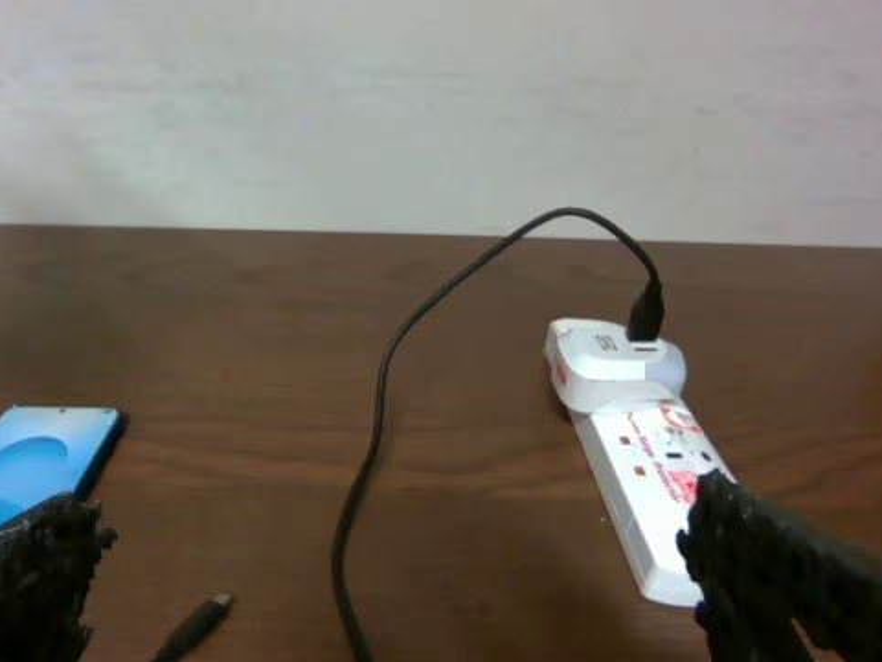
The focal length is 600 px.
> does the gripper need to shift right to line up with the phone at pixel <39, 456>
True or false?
False.
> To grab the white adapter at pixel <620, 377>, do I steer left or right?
Going by the photo, right.
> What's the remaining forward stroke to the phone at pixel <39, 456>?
Still 192 mm.
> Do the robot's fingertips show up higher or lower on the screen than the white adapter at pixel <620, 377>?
In the photo, the robot's fingertips appear lower than the white adapter at pixel <620, 377>.
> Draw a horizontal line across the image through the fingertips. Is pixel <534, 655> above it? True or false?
False.
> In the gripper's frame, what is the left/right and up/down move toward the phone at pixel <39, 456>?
Move 185 mm left and 127 mm down.
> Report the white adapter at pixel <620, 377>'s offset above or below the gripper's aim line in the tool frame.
The gripper should go 89 mm down.
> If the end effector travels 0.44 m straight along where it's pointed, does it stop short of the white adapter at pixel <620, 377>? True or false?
False.
